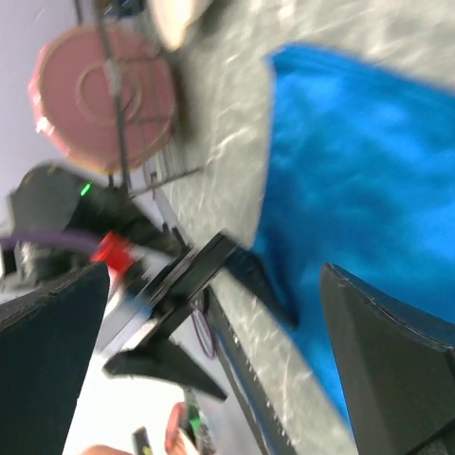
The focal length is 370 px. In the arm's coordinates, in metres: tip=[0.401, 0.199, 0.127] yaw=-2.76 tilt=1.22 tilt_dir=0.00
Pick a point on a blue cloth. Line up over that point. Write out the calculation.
Blue cloth: pixel (393, 180)
Going straight down, the gripper lands at: (427, 221)
Error right in the picture: about -0.026 m
Error up in the picture: about 0.011 m
Picture right, in the arm's axes = (cos(yaw), sin(yaw)) = (cos(-2.76), sin(-2.76)) = (-0.928, -0.372)
Picture up, in the arm's axes = (-sin(yaw), cos(yaw)) = (0.372, -0.928)
Move = error right * picture right + error up * picture up = -0.026 * (-0.928, -0.372) + 0.011 * (0.372, -0.928) = (0.028, -0.001) m
Target = tip + move = (0.401, 0.199) + (0.028, -0.001) = (0.429, 0.198) m
Length of the move = sqrt(0.028^2 + (-0.001)^2) = 0.028 m
Lined up before moving (within 0.02 m)? 0.028 >= 0.02, so no
